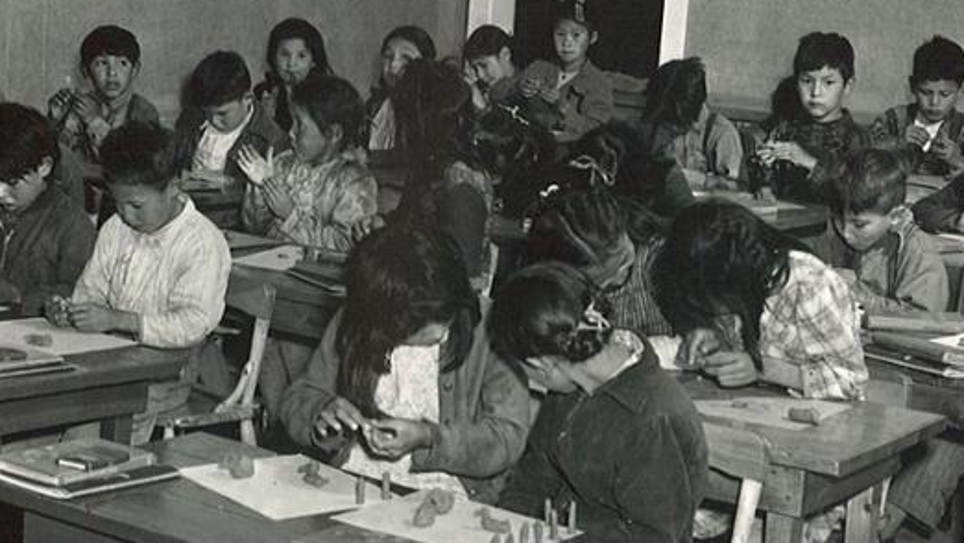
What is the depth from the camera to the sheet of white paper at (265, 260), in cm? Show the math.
Edge pixels: (238, 264), (303, 249)
Actual size across the line of sight ≈ 19.1 cm
Size in pixels = √((303 − 238)² + (264 − 249)²) = 67 px
Focal length ≈ 1900 px
Depth = focal length × actual size / size in pixels = 1900 × 19.1 / 67 = 541.6 cm
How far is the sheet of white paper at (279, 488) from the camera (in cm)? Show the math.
Edge pixels: (202, 488), (377, 488)
Actual size across the line of sight ≈ 30.3 cm
Size in pixels = 377 − 202 = 175 px
Depth = focal length × actual size / size in pixels = 1900 × 30.3 / 175 = 329.0 cm
